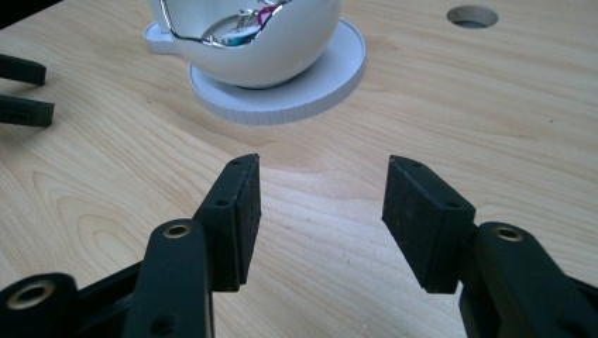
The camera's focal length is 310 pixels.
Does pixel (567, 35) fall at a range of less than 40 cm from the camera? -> Yes
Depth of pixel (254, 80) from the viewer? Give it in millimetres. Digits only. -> 230
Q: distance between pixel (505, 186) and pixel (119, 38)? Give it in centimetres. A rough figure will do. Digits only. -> 43
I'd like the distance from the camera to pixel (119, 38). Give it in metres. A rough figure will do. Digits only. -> 0.37
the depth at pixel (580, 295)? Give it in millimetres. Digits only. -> 52
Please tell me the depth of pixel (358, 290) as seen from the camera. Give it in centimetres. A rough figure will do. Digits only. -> 17
